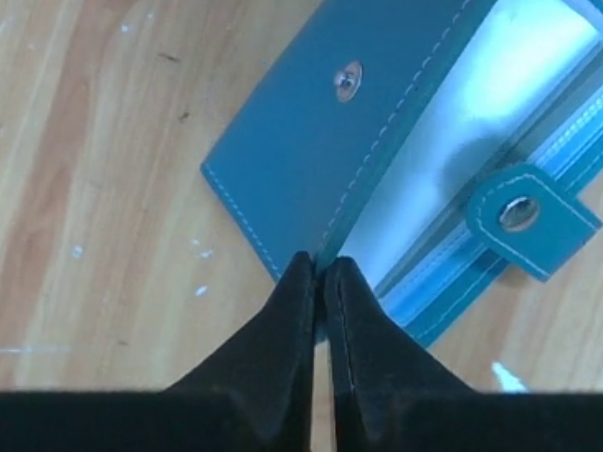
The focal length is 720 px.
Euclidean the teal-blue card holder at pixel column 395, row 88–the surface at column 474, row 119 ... 4.2 cm
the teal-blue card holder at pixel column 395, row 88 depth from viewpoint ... 12.6 cm
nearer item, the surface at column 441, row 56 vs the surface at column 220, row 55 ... the surface at column 441, row 56
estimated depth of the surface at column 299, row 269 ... 13.2 cm
